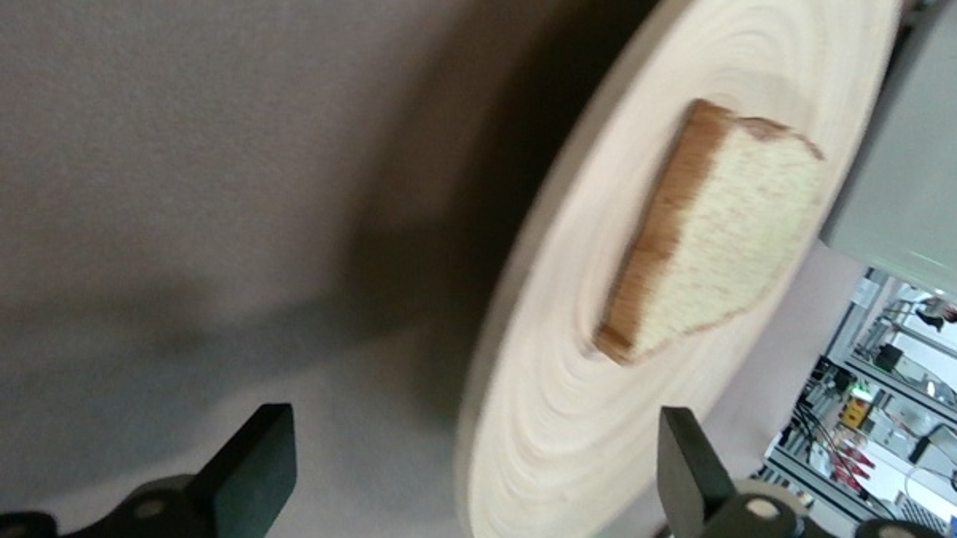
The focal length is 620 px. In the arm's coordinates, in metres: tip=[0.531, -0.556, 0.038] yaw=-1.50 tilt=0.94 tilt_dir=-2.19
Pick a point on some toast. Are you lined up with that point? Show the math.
Toast: pixel (717, 234)
Going straight down, the gripper lands at: (451, 421)
Offset right in the picture ≈ 0.158 m
Offset up in the picture ≈ -0.026 m, ignoring height (the point only appears above the landing spot because of the viewpoint)
Picture right, in the arm's axes = (cos(yaw), sin(yaw)) = (cos(-1.50), sin(-1.50)) = (0.071, -0.997)
Picture up, in the arm's axes = (-sin(yaw), cos(yaw)) = (0.997, 0.071)
Move = offset right · picture right + offset up · picture up = 0.158 · (0.071, -0.997) + (-0.026) · (0.997, 0.071) = (-0.015, -0.159) m
Target = tip + move = (0.531, -0.556) + (-0.015, -0.159) = (0.516, -0.715) m
Distance to move = √((-0.015)² + (-0.159)²) = 0.160 m
Lined up (within 0.02 m)? 0.160 ≥ 0.02, so no
